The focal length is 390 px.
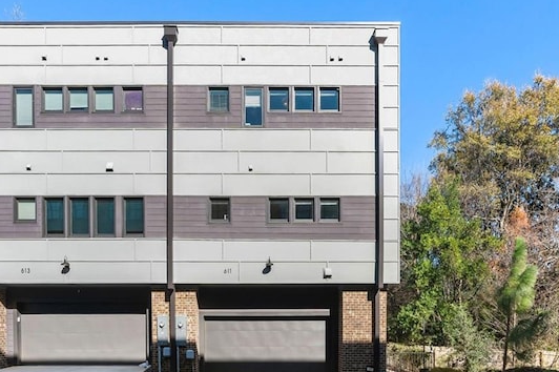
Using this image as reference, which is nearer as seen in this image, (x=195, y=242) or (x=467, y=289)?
(x=195, y=242)

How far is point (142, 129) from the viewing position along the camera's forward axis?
10.8 metres

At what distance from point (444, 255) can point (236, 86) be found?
1032cm

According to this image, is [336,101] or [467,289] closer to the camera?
[336,101]

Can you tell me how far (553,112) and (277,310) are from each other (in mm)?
19706

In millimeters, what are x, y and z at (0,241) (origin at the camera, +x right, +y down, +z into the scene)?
(-7708, 1522, 10716)

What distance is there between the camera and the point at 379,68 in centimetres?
1089

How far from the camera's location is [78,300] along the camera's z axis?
11.6 m

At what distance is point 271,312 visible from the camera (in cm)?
1134

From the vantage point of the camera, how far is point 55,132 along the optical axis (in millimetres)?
10800

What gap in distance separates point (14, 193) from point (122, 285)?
394 centimetres

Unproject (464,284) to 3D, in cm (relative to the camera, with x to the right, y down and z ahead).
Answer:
(780, 413, 1620)

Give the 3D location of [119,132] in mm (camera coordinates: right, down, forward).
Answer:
(-4488, -1489, 10830)

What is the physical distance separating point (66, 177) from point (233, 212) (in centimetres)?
475

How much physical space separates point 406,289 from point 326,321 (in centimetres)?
808

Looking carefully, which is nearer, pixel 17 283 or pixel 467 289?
pixel 17 283

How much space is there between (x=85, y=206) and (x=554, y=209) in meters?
21.7

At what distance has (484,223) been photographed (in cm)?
2227

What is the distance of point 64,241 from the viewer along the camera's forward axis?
10.7 metres

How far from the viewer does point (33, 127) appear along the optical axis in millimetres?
10834

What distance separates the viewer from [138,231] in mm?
10819
